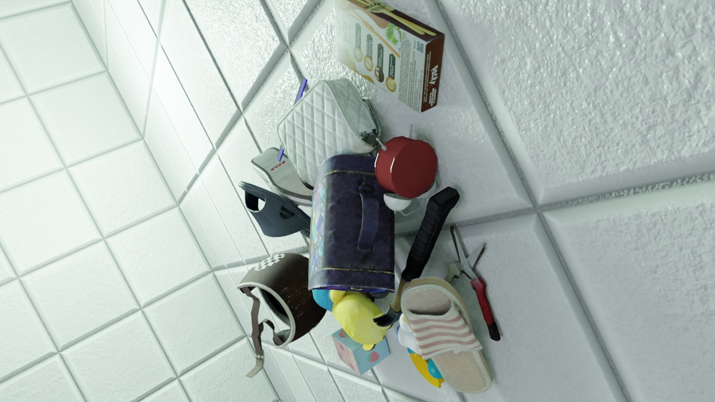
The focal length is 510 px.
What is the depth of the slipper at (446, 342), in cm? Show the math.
Opposite edges: (420, 277), (470, 393)
Physical span parallel to the image plane ≈ 20.3 cm
Apparent span = √((470 - 420)² + (393 - 277)²) = 126 px
Distance = focal length · physical span / apparent span = 510 · 20.3 / 126 = 82.2 cm
